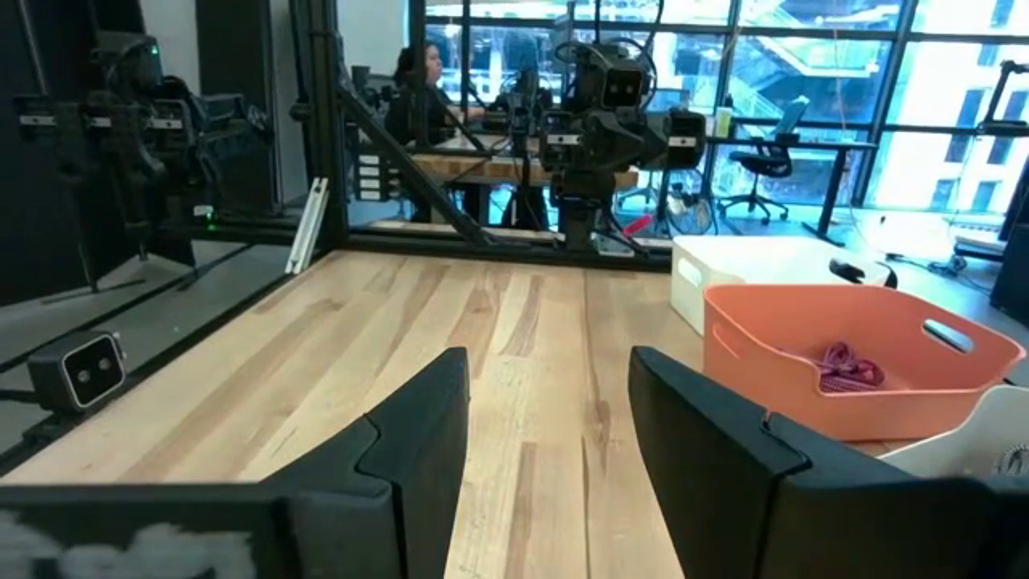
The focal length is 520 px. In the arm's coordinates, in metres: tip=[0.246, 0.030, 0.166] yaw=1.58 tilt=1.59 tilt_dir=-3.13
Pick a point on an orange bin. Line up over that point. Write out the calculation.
Orange bin: at (774, 324)
Where the gripper would land: below the image
Offset right in the image: about 0.232 m
Offset up in the image: about 0.352 m
Image right, in the arm's axes = (cos(yaw), sin(yaw)) = (cos(1.58), sin(1.58)) = (-0.009, 1.000)
Image up, in the arm's axes = (-sin(yaw), cos(yaw)) = (-1.000, -0.009)
Move = offset right * image right + offset up * image up = 0.232 * (-0.009, 1.000) + 0.352 * (-1.000, -0.009) = (-0.354, 0.229) m
New position = tip + move = (0.246, 0.030) + (-0.354, 0.229) = (-0.108, 0.259) m
Distance to move = sqrt((-0.354)^2 + 0.229^2) = 0.422 m
Lined up already (within 0.02 m)? 0.422 >= 0.02, so no
